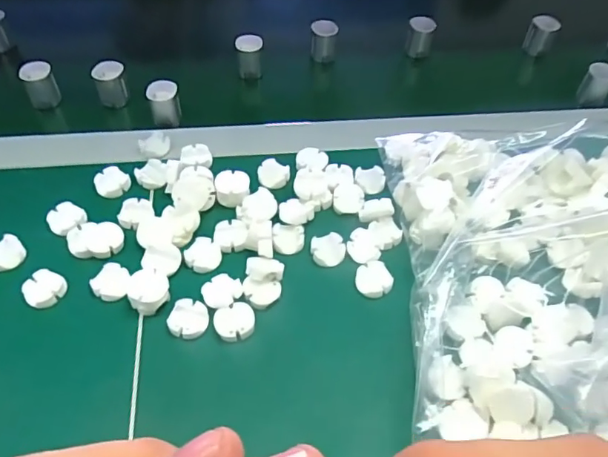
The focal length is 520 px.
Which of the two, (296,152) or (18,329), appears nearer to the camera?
(18,329)

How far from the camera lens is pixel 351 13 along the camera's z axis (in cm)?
59.4

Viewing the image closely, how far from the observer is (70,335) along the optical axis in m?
0.368

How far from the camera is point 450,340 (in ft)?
1.150

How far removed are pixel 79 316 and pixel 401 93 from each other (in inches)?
17.44

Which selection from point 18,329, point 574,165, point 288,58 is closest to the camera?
point 18,329

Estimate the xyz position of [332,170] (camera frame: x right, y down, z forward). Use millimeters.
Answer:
(25, -51, 455)

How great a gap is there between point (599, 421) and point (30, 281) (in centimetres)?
39.5

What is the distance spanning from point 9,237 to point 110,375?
0.473 ft

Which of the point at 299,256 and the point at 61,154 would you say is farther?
the point at 61,154

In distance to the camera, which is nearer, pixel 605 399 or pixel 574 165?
pixel 605 399

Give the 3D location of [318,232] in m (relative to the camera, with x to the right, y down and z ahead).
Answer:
(0.012, 0.003, 0.415)

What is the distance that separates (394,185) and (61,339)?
0.928 feet

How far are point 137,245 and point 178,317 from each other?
0.072m

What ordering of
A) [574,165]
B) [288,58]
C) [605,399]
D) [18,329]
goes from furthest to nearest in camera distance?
1. [288,58]
2. [574,165]
3. [18,329]
4. [605,399]

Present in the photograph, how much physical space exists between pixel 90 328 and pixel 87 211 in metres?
0.103

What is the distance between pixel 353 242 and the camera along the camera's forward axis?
407 mm

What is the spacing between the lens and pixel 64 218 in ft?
1.363

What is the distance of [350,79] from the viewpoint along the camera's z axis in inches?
24.03

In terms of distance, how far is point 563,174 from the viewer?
441mm

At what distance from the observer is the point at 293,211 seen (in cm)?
42.5

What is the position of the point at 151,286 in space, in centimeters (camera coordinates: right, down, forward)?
(-10.8, 4.1, 37.0)

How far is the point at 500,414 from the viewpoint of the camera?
1.054 feet
